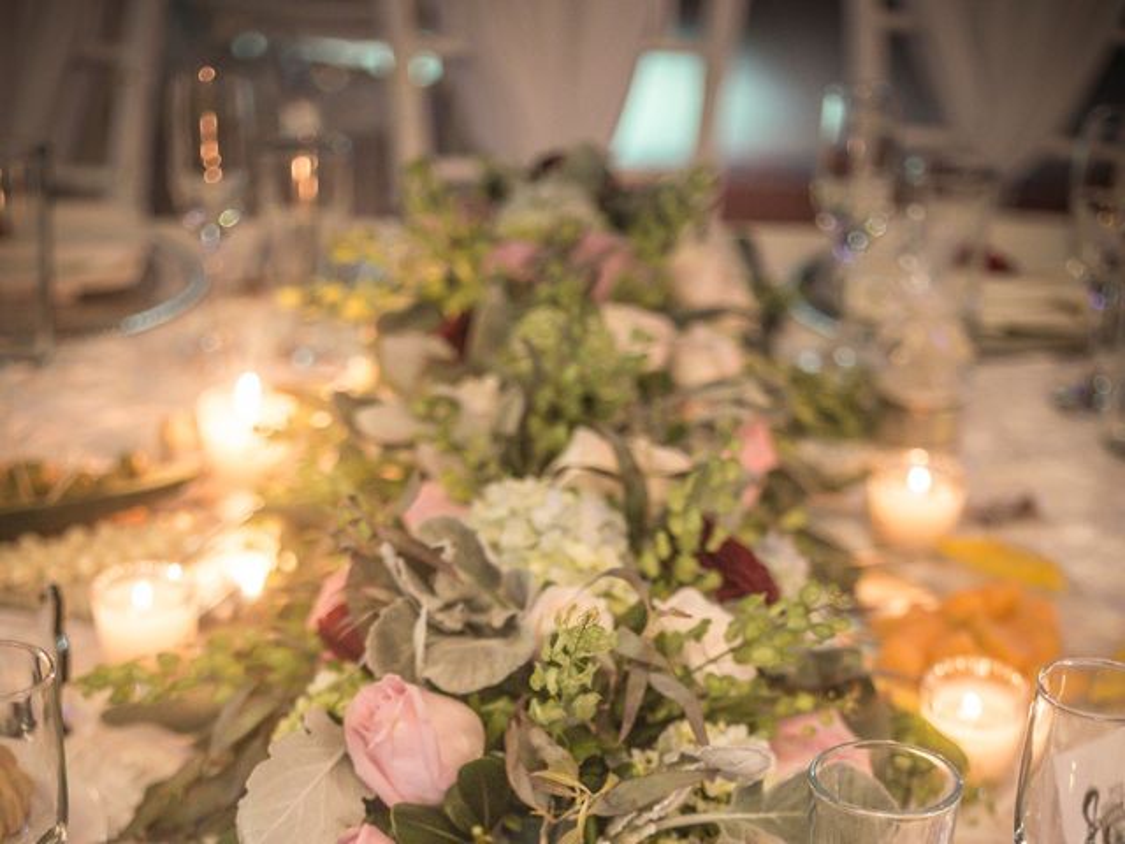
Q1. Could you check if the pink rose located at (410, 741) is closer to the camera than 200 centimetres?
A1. Yes.

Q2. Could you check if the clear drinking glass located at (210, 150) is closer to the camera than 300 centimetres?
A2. Yes.

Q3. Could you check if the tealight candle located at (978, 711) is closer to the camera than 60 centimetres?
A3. No.

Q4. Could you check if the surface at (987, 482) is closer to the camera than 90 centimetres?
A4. No.

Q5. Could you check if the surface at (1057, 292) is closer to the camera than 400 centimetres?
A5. Yes.

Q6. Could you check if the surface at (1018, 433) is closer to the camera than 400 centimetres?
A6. Yes.

